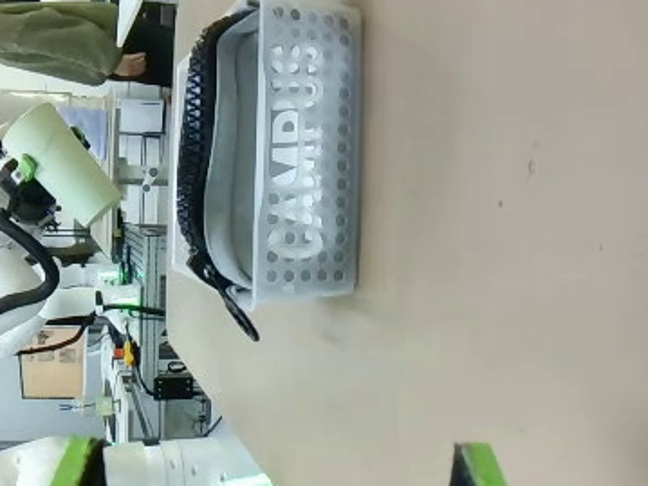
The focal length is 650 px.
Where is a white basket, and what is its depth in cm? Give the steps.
Location: (291, 212)
Edges: (214, 143), (357, 146)
Apparent size = √((357 − 214)² + (146 − 143)²) = 143 px
True size ≈ 9.6 cm
Depth = focal length × true size ÷ apparent size = 650 × 9.6 ÷ 143 = 43.6 cm
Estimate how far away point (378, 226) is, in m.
0.404
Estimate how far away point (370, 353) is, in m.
0.412
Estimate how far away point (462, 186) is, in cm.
31.6
